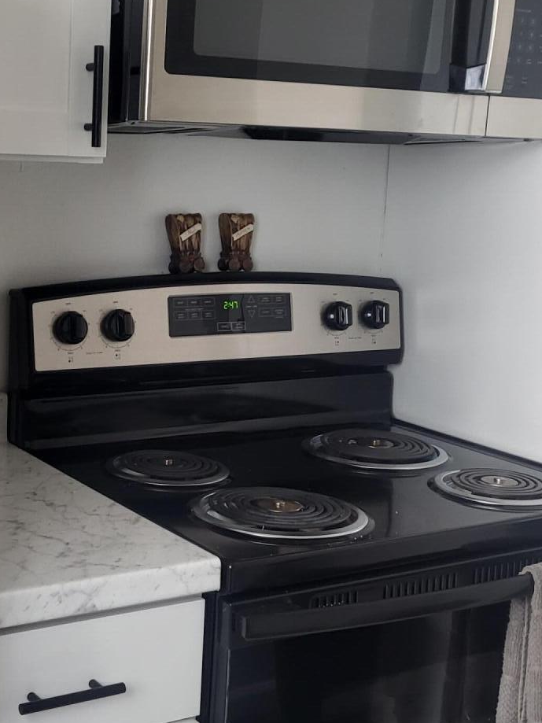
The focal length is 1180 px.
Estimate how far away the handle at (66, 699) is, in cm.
131.5
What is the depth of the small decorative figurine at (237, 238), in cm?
203.1
